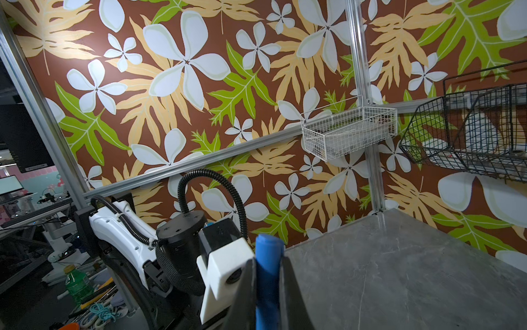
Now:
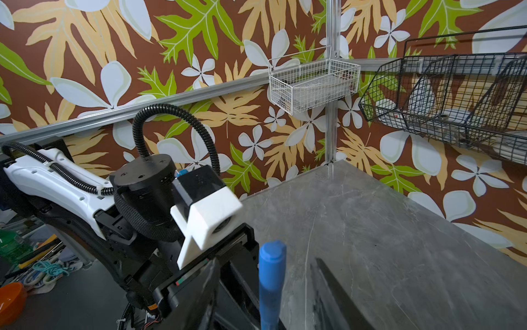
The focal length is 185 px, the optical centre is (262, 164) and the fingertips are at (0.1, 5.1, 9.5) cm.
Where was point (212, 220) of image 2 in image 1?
[225, 269]
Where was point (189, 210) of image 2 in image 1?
[208, 259]
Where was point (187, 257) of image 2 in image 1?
[208, 310]
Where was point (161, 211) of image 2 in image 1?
[191, 263]
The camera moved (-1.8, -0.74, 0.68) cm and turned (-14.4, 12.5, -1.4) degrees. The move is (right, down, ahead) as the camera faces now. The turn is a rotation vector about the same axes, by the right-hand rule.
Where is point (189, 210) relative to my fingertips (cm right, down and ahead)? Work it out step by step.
Match in image 1: (208, 259)
Lens distortion: small
With the camera's turn undone = (208, 259) rotated by (14.4, -12.5, 1.4) degrees = (166, 210)
Parallax in x = 166 − 189 = -23 px
Pixels from centre = 166 − 262 = -96 px
Depth = (focal length × move right − pixels from centre × move ahead) / parallax = (185 × (-1.8) − (-96) × 0.68) / (-23) = (-333 − (-65.28)) / (-23) = -267.72 / (-23) = 11.6 cm
Right of the camera ≈ -4.6 cm
Down from the camera ≈ 2.7 cm
Offset = (right, down, depth) − fingertips = (-4.6, 2.7, 11.6) − (0.1, 5.1, 9.5) = (-4.7, -2.4, 2.1) cm
Between the fingers? no
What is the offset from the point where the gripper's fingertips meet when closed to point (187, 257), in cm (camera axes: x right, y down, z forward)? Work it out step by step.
Match in image 1: (208, 310)
Lens distortion: small
With the camera's turn undone = (208, 310) rotated by (14.4, -12.5, 1.4) degrees = (170, 253)
Parallax in x = 170 − 187 = -17 px
Pixels from centre = 170 − 262 = -92 px
Depth = (focal length × move right − pixels from centre × move ahead) / parallax = (185 × (-1.8) − (-92) × 0.68) / (-17) = (-333 − (-62.56)) / (-17) = -270.44 / (-17) = 15.9 cm
Right of the camera ≈ -6.5 cm
Down from the camera ≈ 7.4 cm
Offset = (right, down, depth) − fingertips = (-6.5, 7.4, 15.9) − (0.1, 5.1, 9.5) = (-6.6, 2.3, 6.4) cm
Between the fingers? no
